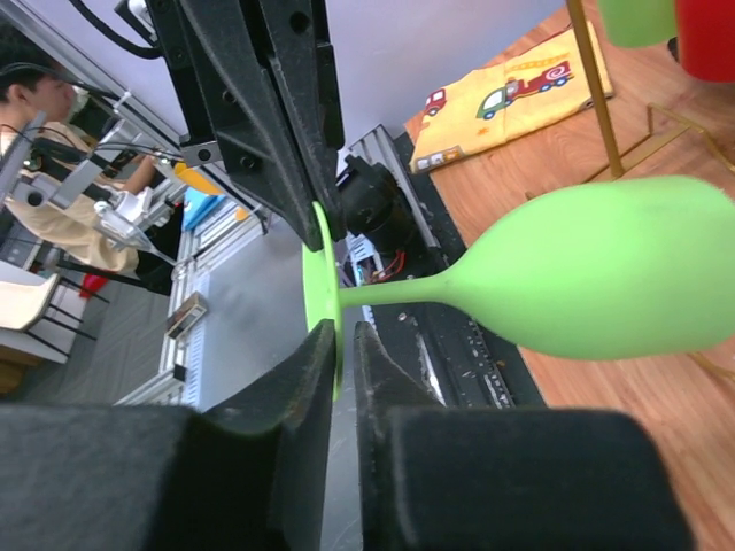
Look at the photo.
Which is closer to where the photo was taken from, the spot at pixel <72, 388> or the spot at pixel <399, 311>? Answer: The spot at pixel <399, 311>
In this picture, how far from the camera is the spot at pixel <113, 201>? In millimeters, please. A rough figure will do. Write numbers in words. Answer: One thousand three hundred forty-three millimetres
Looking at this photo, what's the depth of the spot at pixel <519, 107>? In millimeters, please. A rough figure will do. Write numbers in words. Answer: Six hundred thirty-two millimetres
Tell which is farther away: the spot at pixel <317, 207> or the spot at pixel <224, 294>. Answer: The spot at pixel <224, 294>
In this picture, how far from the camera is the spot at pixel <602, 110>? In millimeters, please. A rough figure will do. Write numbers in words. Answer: Three hundred eighty-one millimetres
